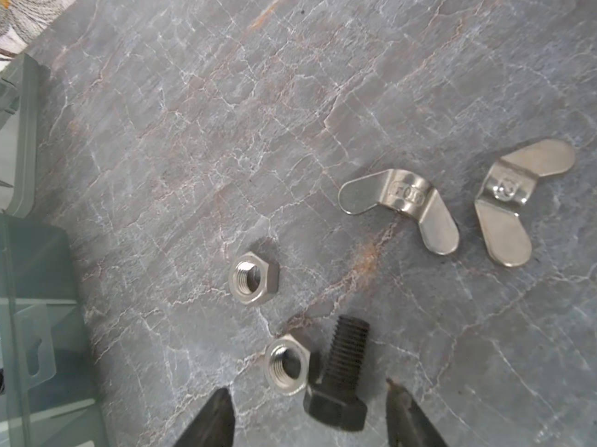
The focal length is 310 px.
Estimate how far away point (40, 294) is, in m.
0.196
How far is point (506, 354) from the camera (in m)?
0.122
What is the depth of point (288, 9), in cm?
20.1
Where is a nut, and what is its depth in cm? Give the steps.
Pixel: (252, 274)
Endpoints: (230, 270), (276, 291)
Apparent size = √((276 - 230)² + (291 - 270)²) = 51 px
Real size ≈ 2.7 cm
Distance from the camera = focal length × real size / apparent size = 310 × 2.7 / 51 = 16.4 cm
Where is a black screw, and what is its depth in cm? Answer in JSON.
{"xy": [331, 403], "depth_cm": 12.2}
